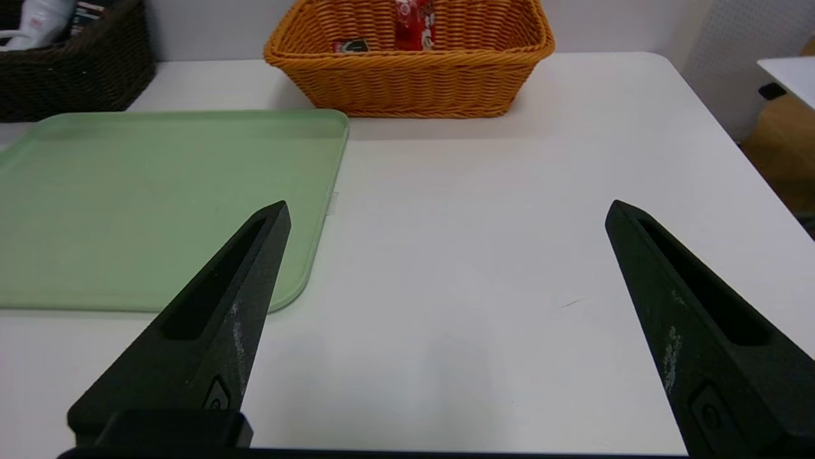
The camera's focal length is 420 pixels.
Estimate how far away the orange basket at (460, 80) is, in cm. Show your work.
True size ≈ 26.8 cm
Opposite edges: (265, 58), (542, 58)
Size in pixels = 542 - 265 = 277 px
Distance = focal length * true size / size in pixels = 420 * 26.8 / 277 = 40.6 cm
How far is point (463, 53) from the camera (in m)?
0.391
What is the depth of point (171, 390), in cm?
6.7
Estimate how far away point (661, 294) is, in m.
0.096
